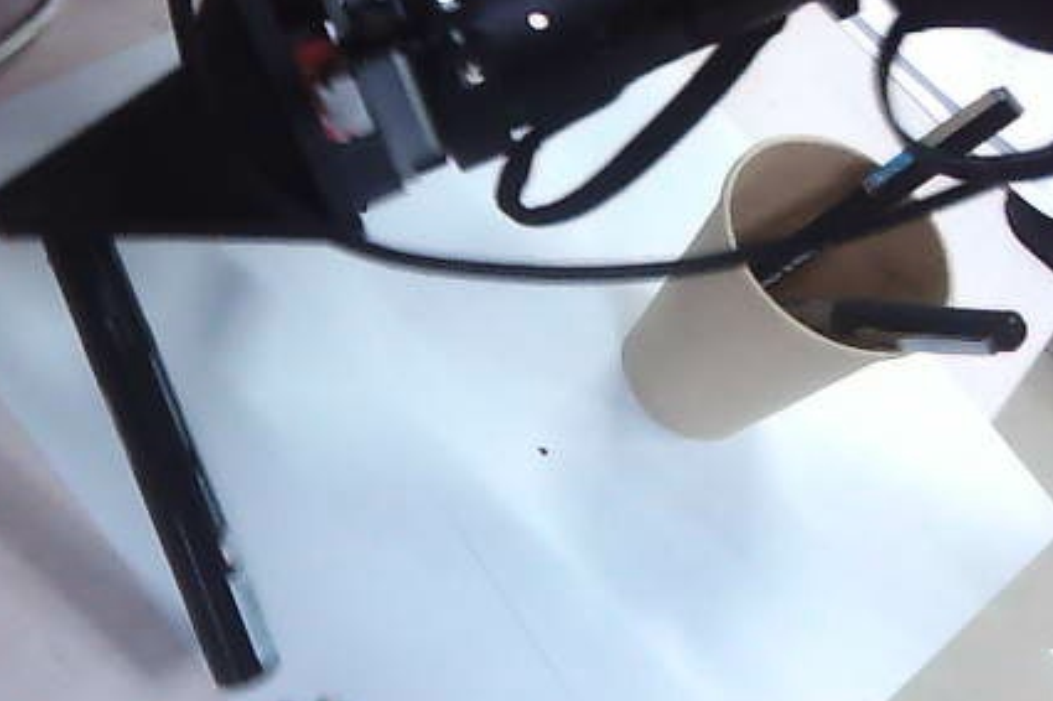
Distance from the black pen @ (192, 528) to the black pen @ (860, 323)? It comes to 7.5 inches.
